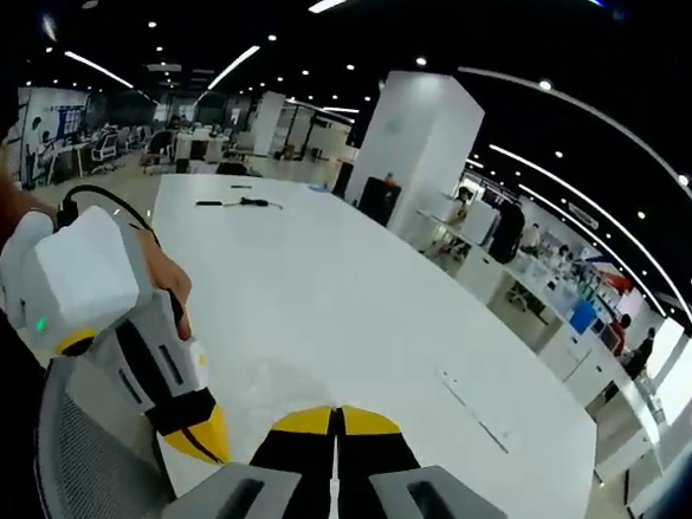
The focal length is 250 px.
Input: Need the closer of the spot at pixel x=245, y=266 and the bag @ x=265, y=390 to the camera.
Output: The bag @ x=265, y=390.
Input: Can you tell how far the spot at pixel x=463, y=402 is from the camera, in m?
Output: Around 0.464 meters.
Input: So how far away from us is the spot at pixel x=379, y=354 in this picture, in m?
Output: Around 0.529 meters.
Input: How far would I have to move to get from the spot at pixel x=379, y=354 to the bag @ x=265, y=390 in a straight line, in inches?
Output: Around 10.7 inches.
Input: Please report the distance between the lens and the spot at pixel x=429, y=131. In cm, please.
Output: Around 231.4 centimeters.
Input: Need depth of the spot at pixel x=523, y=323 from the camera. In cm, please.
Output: Around 322.5 centimeters.
